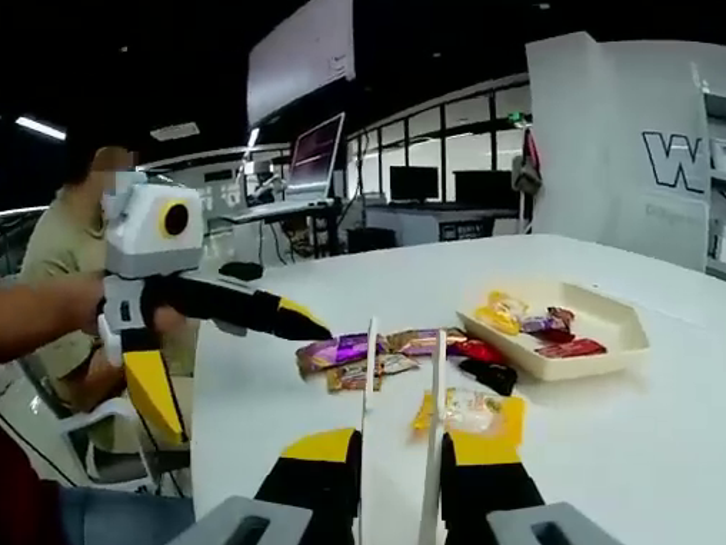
Q: For the spot at (406, 344) and the big wall screen at (300, 69), which is farther from the camera?
Options: the big wall screen at (300, 69) | the spot at (406, 344)
A: the big wall screen at (300, 69)
Q: I want to know how far the spot at (282, 398) is from the camera.
Options: 93 mm | 220 mm | 143 mm | 60 mm
A: 220 mm
Q: Where along the depth axis is the spot at (378, 155), counting from the camera?
Options: 5256 mm | 21635 mm | 10664 mm
A: 5256 mm
Q: With the spot at (505, 435) as zero, what's the depth of the spot at (563, 73)?
Options: 1693 mm | 468 mm | 890 mm | 3220 mm
A: 1693 mm
Q: I want to know how far the spot at (455, 209) is from the camera.
Options: 5043 mm | 3484 mm | 7299 mm | 2407 mm
A: 2407 mm
Q: What's the length of the vector from the big wall screen at (300, 69) to the spot at (515, 306)?
Options: 1178 mm | 1694 mm | 820 mm | 570 mm
A: 820 mm
Q: How far from the camera would you say the spot at (515, 306) is?
Options: 305 mm | 143 mm | 66 mm
A: 305 mm
